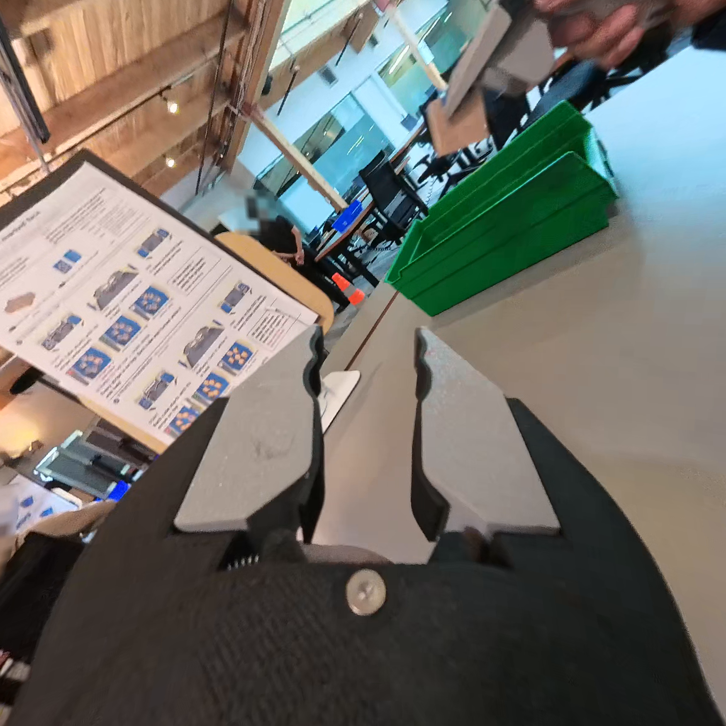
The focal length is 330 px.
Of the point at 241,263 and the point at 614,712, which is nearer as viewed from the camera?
the point at 614,712

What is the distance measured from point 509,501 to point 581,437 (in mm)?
222

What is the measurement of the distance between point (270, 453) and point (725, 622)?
214 mm

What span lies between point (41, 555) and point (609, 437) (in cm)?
219.2

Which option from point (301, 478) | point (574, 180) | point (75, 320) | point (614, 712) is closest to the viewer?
point (614, 712)

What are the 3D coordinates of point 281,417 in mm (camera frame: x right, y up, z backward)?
(-21, -14, -87)

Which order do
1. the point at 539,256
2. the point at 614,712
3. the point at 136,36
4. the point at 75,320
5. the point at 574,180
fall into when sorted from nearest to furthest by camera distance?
the point at 614,712 → the point at 574,180 → the point at 539,256 → the point at 75,320 → the point at 136,36

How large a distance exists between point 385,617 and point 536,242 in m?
0.46

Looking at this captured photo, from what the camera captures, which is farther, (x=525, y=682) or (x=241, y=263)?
(x=241, y=263)

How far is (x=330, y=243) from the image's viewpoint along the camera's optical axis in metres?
3.37

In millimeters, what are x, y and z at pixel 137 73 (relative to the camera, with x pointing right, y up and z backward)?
(-2466, 3182, -3677)

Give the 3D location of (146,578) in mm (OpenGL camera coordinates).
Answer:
(-35, -35, -56)

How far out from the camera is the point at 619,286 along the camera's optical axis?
1.005 feet

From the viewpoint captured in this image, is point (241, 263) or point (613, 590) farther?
point (241, 263)

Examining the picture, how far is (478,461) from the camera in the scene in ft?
0.25

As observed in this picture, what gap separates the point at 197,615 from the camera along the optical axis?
0.05m

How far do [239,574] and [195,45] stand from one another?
5.88m

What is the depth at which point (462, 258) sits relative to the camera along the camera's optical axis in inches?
17.82

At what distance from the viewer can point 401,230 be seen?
3121mm

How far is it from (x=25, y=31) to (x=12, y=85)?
354 mm

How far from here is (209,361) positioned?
50.5cm

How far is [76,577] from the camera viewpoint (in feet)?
0.18

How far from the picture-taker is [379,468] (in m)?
0.40
